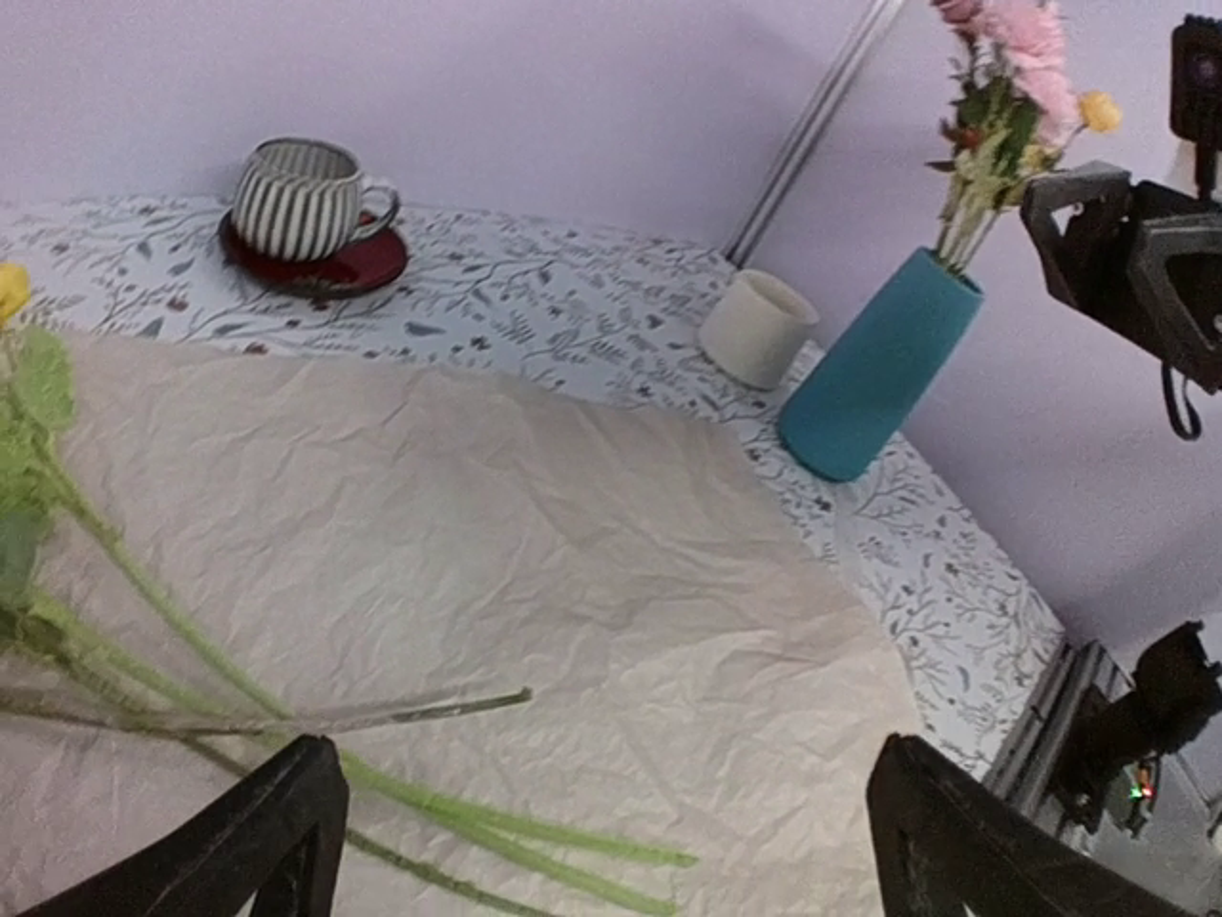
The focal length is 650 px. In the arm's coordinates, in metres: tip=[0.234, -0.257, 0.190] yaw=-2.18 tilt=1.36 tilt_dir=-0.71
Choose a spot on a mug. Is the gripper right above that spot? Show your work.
Mug: pixel (302, 190)
Going straight down, the gripper lands at: (402, 915)
Error right in the image ≈ -0.187 m
Error up in the image ≈ 0.377 m
Image right, in the arm's axes = (cos(yaw), sin(yaw)) = (cos(-2.18), sin(-2.18)) = (-0.572, -0.820)
Image up, in the arm's axes = (-sin(yaw), cos(yaw)) = (0.820, -0.572)
Move = error right · image right + error up · image up = -0.187 · (-0.572, -0.820) + 0.377 · (0.820, -0.572) = (0.416, -0.062) m
New position = tip + move = (0.234, -0.257) + (0.416, -0.062) = (0.650, -0.319) m
Length of the move = √(0.416² + (-0.062)²) = 0.421 m
Lined up (within 0.02 m)? 0.421 ≥ 0.02, so no
